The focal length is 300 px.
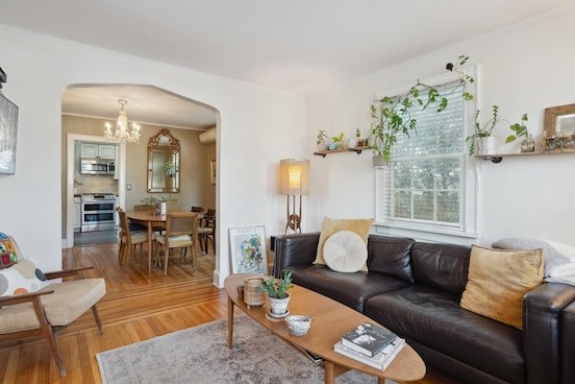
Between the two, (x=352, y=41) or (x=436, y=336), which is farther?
(x=352, y=41)

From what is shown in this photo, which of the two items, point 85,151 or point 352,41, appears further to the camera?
point 85,151

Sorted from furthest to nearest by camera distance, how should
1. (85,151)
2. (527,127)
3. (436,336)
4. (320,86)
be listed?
(85,151) → (320,86) → (527,127) → (436,336)

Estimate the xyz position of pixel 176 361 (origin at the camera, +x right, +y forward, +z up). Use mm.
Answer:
(-789, 2143, -1196)

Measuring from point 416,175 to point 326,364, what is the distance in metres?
2.44

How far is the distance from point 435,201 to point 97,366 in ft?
10.6

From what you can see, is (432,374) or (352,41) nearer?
(432,374)

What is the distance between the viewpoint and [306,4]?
2.23 metres

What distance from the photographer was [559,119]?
2349 mm

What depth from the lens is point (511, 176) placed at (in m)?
2.62

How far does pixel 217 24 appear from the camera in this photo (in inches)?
97.8

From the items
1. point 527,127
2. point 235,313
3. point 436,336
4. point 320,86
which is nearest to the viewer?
point 436,336

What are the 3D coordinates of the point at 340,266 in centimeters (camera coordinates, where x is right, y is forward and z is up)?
(51, 299, -72)

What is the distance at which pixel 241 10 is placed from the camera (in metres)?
2.29

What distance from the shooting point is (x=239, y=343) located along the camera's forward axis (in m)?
2.41

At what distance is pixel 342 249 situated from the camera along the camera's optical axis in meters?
3.07

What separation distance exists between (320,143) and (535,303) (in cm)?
299

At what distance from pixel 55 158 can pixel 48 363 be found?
1.70m

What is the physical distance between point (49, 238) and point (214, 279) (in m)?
1.87

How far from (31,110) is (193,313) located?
2385mm

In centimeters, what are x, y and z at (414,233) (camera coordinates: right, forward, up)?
(135, 330, -44)

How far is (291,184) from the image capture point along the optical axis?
389 centimetres

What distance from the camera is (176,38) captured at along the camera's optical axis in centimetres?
271
